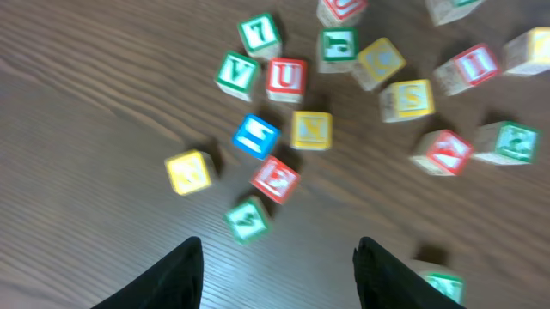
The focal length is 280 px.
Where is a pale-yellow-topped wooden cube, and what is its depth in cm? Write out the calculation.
Pixel: (381, 61)
Opposite edges: (365, 48), (386, 78)
Size in pixels = √((386 - 365)² + (78 - 48)²) = 37 px
Actual size ≈ 3.2 cm
Depth = focal length · actual size / size in pixels = 280 · 3.2 / 37 = 24.2 cm
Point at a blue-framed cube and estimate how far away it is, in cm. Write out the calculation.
Pixel: (256, 136)
Opposite edges: (239, 127), (273, 147)
Size in pixels = √((273 - 239)² + (147 - 127)²) = 39 px
Actual size ≈ 3.4 cm
Depth = focal length · actual size / size in pixels = 280 · 3.4 / 39 = 24.4 cm
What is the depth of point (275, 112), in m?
0.268
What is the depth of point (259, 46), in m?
0.241
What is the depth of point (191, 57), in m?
0.274
